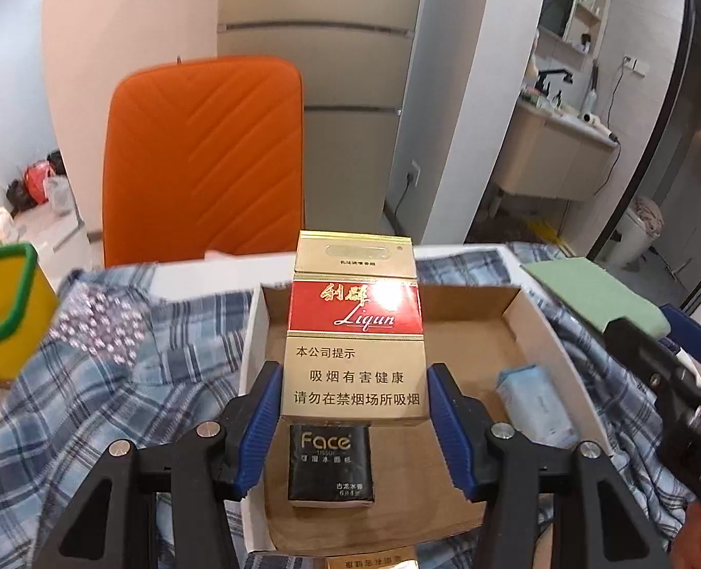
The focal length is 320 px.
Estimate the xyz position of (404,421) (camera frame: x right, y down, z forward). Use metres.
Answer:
(0.020, 0.052, 0.110)

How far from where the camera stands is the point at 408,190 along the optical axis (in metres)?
1.395

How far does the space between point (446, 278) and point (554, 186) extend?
1.382 metres

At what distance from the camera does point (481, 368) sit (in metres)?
0.247

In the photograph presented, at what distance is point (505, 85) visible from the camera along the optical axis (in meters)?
0.859

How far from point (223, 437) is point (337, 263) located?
9.1 centimetres

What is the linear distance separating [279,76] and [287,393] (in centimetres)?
41.3

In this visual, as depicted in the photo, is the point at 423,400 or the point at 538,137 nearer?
the point at 423,400

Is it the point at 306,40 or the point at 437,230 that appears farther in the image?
the point at 437,230

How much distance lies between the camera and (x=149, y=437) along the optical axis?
0.164m

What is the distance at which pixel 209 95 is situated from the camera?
0.362 m

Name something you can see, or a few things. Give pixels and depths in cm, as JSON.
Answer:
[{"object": "light blue tissue pack", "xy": [534, 407], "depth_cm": 19.3}, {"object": "black Face tissue pack", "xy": [330, 464], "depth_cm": 15.7}, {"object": "open cardboard box", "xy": [534, 325], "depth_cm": 25.0}, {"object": "blue plaid shirt", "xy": [96, 397], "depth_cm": 16.2}, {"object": "orange chair", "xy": [204, 165], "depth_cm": 42.1}]

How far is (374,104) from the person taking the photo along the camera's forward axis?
0.793m

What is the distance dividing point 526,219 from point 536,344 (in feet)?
6.676

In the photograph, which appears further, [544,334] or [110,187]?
[110,187]

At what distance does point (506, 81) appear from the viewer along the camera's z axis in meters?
0.850

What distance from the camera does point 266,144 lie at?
0.402m

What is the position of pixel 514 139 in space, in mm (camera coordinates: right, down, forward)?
(687, -610, 1096)
